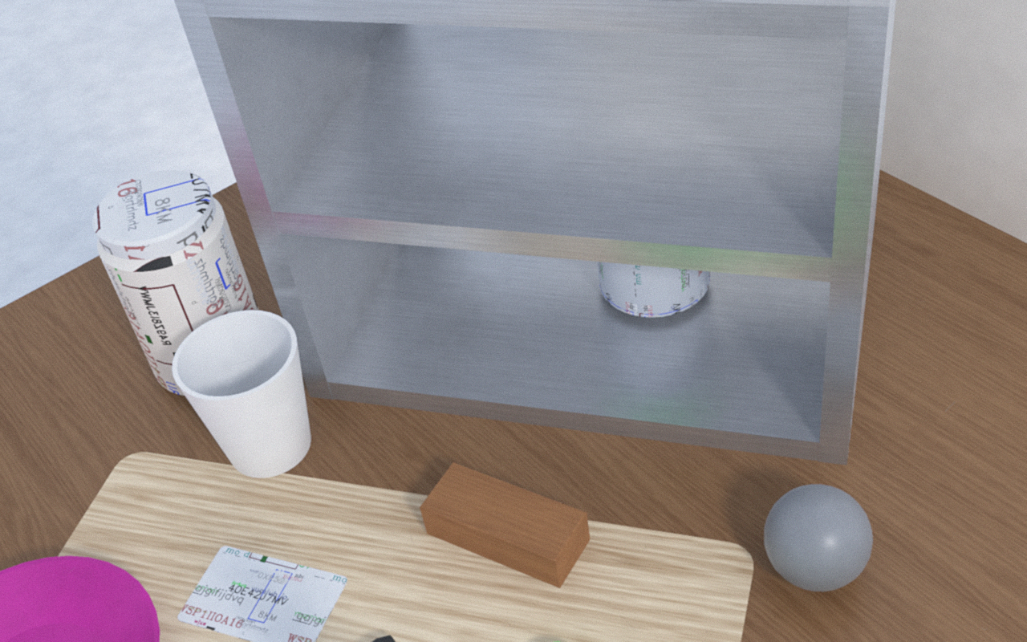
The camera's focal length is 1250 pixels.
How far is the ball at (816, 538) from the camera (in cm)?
64.3
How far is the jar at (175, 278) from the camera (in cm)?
77.4
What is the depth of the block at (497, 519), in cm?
72.5
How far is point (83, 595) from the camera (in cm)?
72.6
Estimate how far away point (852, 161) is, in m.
0.593
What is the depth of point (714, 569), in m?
0.700
